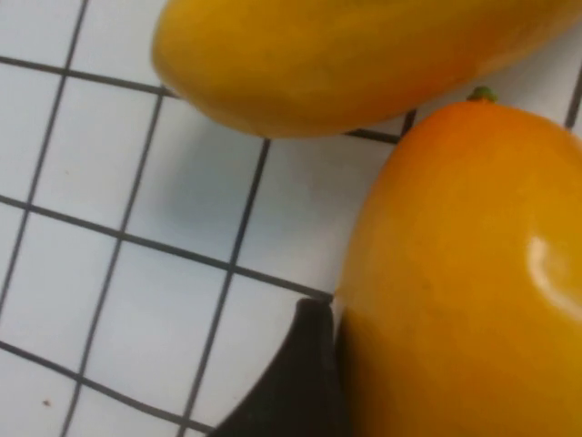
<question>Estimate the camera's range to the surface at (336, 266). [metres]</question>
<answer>It's about 0.155 m away.</answer>
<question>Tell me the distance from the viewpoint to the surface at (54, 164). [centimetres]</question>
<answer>Roughly 18.6 cm from the viewpoint.</answer>
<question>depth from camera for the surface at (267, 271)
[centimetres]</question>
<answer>I'd say 16.1 cm.</answer>
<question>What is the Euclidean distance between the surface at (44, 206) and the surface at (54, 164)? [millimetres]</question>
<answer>approx 15 mm</answer>
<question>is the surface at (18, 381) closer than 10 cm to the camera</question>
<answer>No</answer>
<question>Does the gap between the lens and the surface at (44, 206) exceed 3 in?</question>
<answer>Yes</answer>
